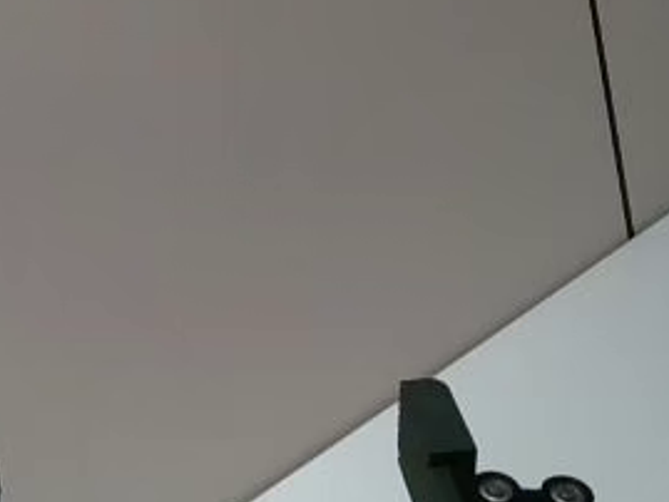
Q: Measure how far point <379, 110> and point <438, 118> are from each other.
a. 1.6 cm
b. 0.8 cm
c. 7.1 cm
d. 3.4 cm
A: d
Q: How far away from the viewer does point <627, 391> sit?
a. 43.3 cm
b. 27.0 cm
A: a
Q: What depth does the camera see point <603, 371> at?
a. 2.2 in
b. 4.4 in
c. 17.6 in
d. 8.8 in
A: c
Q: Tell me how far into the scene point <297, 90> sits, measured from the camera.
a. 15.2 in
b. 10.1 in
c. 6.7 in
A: a
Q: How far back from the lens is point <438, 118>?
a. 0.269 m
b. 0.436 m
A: b
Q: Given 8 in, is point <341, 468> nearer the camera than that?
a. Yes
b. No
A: b
